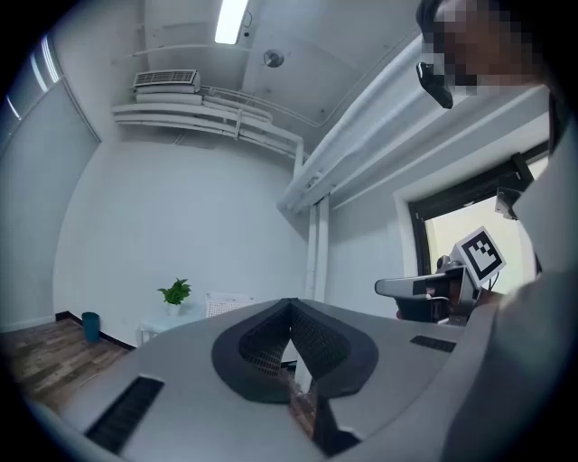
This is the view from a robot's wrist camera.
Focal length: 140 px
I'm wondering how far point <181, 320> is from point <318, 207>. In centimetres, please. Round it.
175 centimeters.

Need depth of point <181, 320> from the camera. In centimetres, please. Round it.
90 centimeters.

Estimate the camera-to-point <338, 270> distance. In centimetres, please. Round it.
125 centimeters.

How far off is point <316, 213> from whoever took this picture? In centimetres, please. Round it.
146 centimeters.

